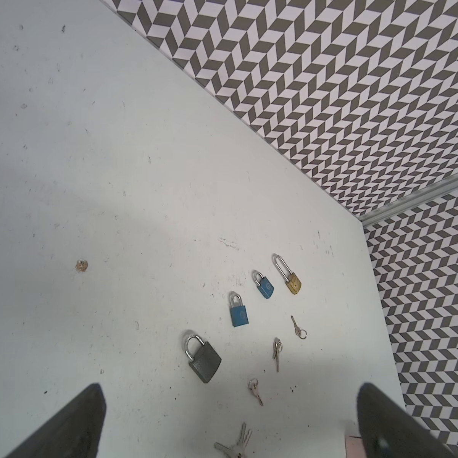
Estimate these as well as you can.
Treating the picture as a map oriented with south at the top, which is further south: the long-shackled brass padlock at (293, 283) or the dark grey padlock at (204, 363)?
the long-shackled brass padlock
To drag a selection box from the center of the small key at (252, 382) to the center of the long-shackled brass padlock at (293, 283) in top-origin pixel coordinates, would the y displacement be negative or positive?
negative
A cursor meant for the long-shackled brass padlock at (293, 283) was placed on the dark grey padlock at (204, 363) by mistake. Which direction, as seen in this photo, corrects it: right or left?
right
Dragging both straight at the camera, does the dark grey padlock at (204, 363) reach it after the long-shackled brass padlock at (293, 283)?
no
